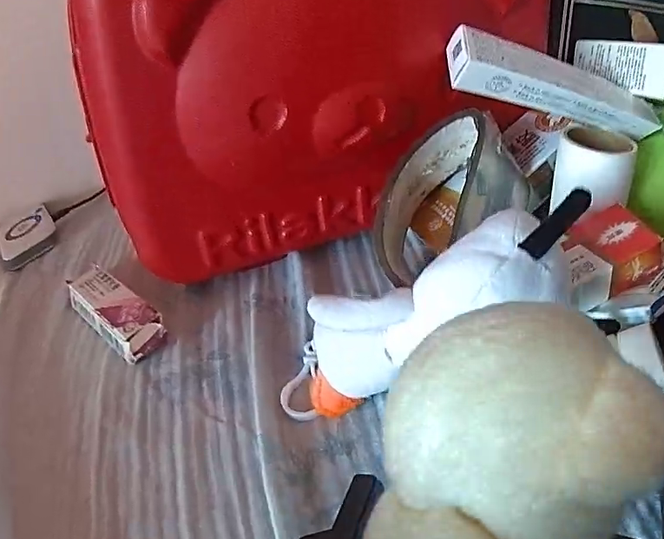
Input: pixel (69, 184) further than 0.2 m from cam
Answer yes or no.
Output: yes
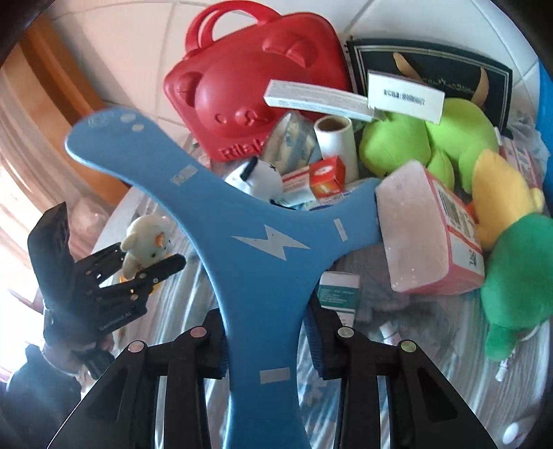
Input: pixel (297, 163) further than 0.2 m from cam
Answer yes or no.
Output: yes
